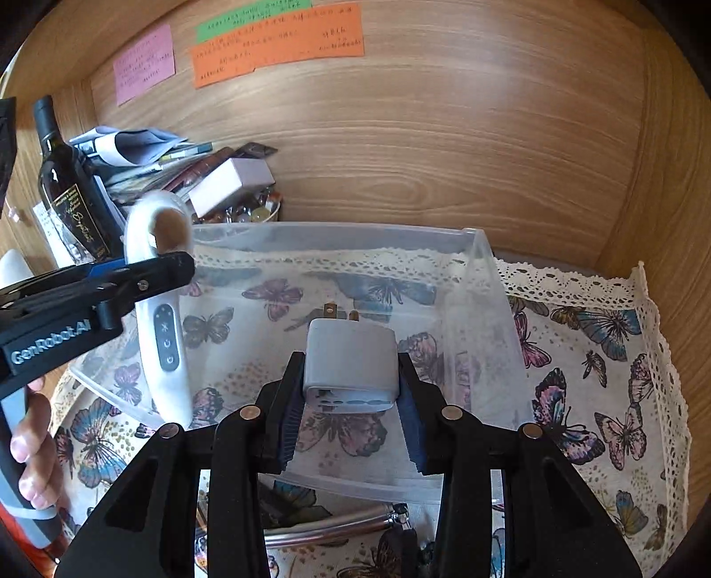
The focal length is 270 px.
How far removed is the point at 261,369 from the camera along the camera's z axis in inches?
7.39

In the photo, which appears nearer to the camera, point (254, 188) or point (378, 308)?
point (378, 308)

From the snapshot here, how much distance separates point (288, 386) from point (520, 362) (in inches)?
3.66

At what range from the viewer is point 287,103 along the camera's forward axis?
9.25 inches

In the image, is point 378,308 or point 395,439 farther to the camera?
point 378,308

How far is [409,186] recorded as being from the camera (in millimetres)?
274

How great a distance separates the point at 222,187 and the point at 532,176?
32.1cm

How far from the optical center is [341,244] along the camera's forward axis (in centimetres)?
22.7

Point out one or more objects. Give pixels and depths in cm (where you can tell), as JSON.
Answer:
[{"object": "butterfly cloth", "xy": [613, 355]}, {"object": "bin", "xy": [470, 276], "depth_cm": 18.6}, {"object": "white plug adapter", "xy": [349, 360], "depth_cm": 9.5}, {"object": "metal tube", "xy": [337, 524], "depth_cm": 11.1}]

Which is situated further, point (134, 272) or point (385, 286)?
point (385, 286)

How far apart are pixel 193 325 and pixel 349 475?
0.182 m

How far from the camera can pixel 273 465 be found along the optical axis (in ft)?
0.203

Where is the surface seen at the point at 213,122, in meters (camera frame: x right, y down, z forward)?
(-0.167, -0.213, 0.259)

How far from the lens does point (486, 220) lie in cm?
27.4

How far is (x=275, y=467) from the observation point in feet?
0.204

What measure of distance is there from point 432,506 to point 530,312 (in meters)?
0.174

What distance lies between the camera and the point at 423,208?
11.30 inches

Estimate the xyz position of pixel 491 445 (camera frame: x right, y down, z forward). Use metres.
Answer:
(0.041, 0.043, 0.062)
